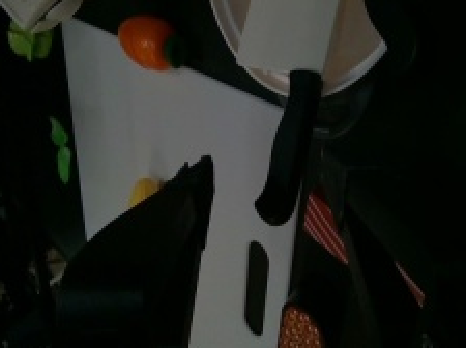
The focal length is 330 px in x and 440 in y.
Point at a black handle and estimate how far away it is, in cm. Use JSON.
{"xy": [276, 204], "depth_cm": 13.7}
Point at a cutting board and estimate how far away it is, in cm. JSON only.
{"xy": [131, 121], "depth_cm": 37.0}
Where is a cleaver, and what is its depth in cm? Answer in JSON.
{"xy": [295, 25], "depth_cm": 15.8}
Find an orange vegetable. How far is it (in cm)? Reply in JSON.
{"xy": [148, 40], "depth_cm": 27.9}
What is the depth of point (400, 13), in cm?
11.7
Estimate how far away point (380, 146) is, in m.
0.192
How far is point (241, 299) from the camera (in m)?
0.310
